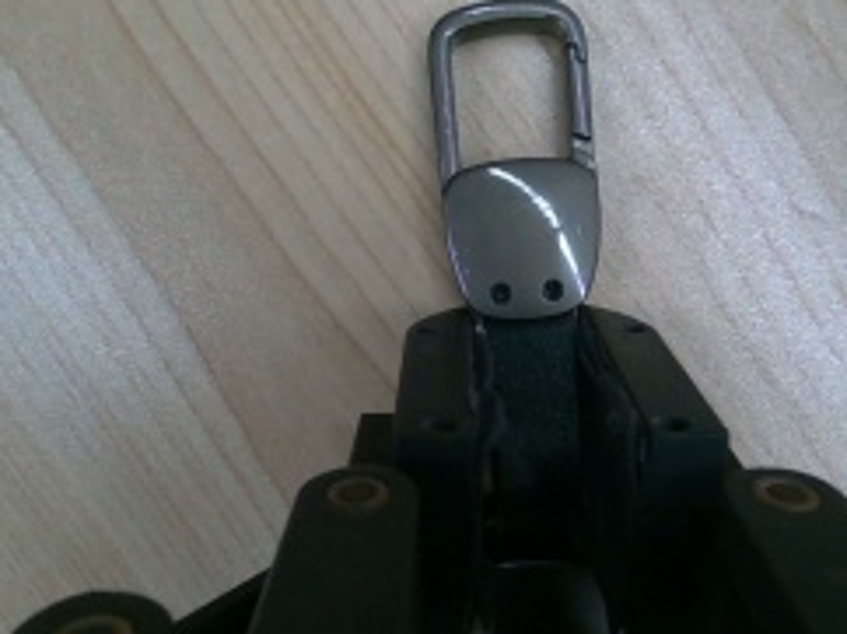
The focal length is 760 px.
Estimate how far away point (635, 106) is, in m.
0.107
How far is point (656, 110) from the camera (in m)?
0.107
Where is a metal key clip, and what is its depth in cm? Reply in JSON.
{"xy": [519, 204], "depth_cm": 8.5}
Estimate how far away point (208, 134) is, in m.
0.109
